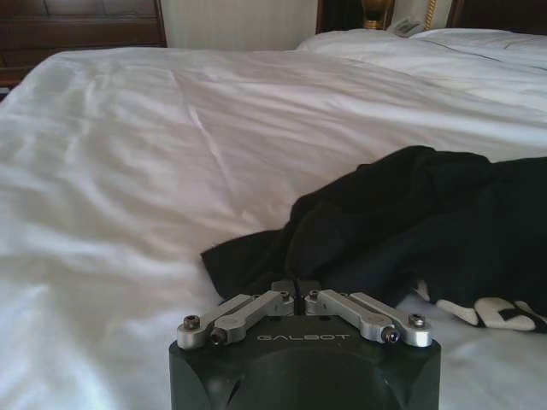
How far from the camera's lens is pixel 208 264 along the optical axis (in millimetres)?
293

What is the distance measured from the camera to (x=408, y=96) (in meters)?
0.786

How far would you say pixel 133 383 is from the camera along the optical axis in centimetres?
20.6

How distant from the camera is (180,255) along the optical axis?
312 millimetres

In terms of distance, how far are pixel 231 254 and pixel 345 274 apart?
0.103m

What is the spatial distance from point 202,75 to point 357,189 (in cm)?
71.8

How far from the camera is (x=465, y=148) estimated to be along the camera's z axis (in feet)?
1.879

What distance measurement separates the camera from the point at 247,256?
0.971ft

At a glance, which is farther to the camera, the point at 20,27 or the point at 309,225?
the point at 20,27

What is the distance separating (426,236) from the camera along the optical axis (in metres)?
0.288

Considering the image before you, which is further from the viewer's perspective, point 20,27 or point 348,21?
point 348,21

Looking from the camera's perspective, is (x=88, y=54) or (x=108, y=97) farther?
(x=88, y=54)

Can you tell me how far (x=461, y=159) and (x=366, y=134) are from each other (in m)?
0.237

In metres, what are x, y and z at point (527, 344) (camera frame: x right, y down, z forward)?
(0.188, 0.100, 0.247)

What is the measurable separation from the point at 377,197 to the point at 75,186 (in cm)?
36.6

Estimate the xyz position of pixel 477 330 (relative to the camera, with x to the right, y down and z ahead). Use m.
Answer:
(0.157, 0.093, 0.257)

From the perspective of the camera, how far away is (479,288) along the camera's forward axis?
0.919ft
